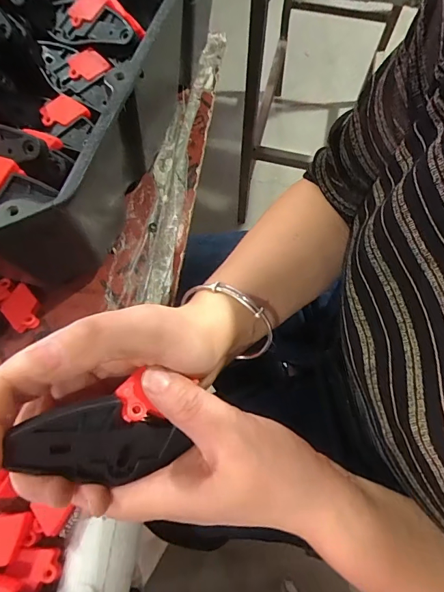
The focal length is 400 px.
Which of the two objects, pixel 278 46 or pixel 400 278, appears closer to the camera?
pixel 400 278

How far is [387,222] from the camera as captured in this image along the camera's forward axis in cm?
23.0

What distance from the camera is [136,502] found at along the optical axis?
0.192 metres

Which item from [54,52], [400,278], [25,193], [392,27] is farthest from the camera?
[392,27]

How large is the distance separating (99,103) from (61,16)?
0.106 m

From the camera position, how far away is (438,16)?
0.201 m

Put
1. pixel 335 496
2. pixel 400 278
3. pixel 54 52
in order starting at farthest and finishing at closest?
pixel 54 52
pixel 400 278
pixel 335 496

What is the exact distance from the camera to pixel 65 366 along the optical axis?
16.2cm

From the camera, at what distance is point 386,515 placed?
212 mm

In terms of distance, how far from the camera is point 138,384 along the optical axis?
20.6 centimetres

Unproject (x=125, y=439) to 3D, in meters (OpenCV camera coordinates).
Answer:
(-0.049, 0.073, 0.201)

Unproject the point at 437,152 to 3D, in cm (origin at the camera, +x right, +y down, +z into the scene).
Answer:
(10.6, -7.0, 19.5)

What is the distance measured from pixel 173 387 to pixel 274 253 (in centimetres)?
13.3

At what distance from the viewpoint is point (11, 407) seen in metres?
0.182

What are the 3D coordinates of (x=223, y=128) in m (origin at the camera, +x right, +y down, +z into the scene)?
(0.006, -0.599, 1.422)

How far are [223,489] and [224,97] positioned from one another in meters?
1.440

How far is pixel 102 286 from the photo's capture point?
37.9 cm

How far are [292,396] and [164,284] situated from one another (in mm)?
206

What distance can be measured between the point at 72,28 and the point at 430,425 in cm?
44.7

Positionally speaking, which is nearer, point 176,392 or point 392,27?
point 176,392

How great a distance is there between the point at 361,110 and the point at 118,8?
0.266 metres

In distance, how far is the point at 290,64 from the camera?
138.8 cm

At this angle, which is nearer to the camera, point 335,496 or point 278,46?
point 335,496
